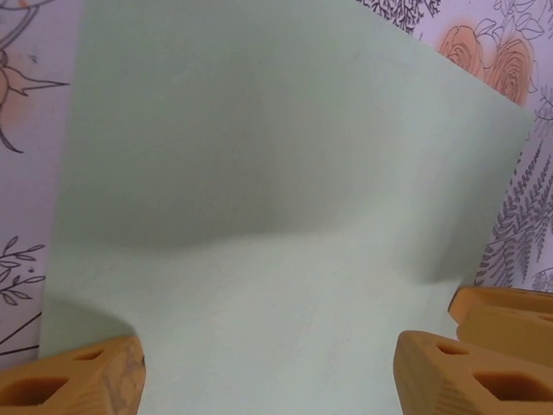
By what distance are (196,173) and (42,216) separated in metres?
0.033

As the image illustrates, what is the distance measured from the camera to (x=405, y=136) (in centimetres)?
13.1

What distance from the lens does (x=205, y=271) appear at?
0.320 feet

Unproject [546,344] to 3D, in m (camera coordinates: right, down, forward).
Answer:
(0.088, 0.045, 0.127)

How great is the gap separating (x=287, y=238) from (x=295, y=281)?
16mm

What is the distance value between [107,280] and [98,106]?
0.037 meters

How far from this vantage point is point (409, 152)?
0.135 m

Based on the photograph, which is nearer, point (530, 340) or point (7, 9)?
point (7, 9)

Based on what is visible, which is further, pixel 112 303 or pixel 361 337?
pixel 361 337

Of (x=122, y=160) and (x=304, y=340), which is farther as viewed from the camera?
(x=304, y=340)

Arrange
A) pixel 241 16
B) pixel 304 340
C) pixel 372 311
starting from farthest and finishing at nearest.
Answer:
pixel 372 311 → pixel 304 340 → pixel 241 16

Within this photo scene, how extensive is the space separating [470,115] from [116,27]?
0.134 metres

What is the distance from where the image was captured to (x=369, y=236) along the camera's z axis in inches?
5.31

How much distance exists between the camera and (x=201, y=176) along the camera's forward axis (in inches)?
3.52

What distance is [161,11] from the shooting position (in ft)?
0.243

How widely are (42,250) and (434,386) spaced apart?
82 millimetres

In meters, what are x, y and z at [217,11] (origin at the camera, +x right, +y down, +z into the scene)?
(-0.013, -0.042, 0.081)

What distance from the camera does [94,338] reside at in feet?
0.278

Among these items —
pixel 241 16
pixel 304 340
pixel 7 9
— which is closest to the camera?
pixel 7 9

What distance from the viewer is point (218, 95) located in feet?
0.283

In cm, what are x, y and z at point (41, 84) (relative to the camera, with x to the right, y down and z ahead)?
(-4.2, -2.2, 6.5)

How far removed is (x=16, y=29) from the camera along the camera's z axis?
0.201 ft

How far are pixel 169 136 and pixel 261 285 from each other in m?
0.051
